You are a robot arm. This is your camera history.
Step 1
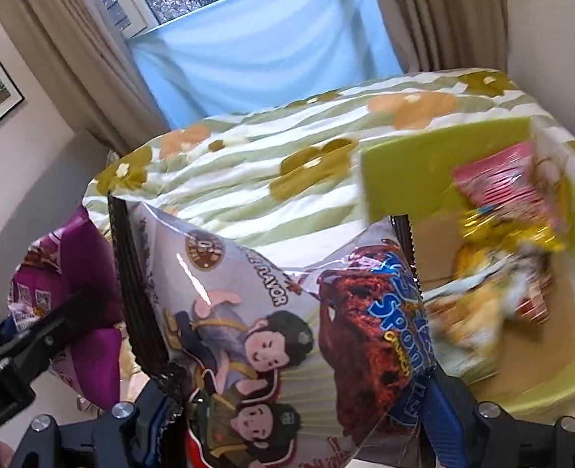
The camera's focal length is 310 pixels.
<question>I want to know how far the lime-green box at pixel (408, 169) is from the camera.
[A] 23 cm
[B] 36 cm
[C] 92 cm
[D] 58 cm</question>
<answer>B</answer>
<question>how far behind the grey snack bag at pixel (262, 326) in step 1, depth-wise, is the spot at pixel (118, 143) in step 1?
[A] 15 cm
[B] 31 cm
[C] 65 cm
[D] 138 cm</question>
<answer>D</answer>
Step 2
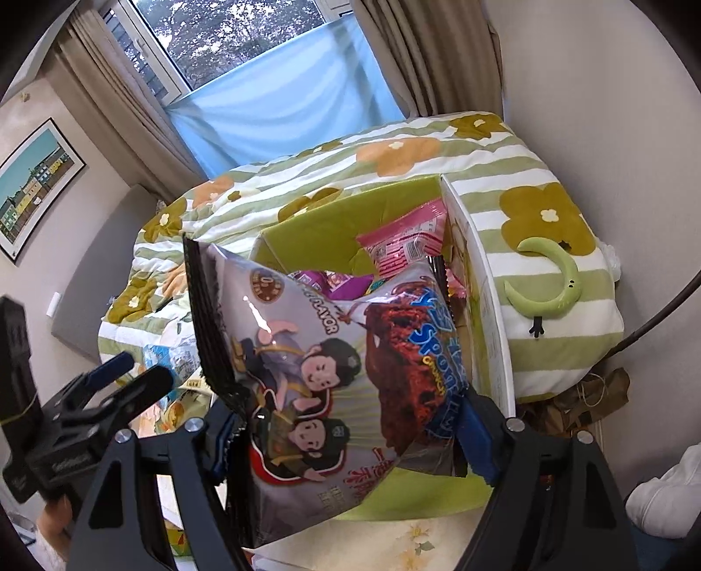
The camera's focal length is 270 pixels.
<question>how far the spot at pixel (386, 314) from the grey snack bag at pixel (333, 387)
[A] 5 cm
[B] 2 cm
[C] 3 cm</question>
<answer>C</answer>
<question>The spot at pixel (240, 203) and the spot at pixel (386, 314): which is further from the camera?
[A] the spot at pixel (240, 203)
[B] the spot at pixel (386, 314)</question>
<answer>A</answer>
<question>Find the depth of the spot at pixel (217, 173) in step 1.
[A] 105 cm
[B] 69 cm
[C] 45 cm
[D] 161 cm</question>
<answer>A</answer>
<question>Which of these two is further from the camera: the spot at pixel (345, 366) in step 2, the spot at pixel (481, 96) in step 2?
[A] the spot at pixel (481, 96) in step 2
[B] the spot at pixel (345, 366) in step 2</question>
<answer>A</answer>
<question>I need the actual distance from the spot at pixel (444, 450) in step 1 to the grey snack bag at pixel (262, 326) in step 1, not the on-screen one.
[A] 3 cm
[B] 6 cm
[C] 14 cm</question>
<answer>B</answer>
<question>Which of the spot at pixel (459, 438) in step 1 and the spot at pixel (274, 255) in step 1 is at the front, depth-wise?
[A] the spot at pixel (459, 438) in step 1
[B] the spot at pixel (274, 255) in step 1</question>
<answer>A</answer>
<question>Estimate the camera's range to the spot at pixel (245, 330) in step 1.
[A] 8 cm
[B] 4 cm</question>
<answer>A</answer>
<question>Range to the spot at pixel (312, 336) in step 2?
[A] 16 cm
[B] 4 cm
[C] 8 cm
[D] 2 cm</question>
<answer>C</answer>
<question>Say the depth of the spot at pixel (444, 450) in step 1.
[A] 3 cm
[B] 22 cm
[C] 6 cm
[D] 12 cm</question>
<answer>C</answer>
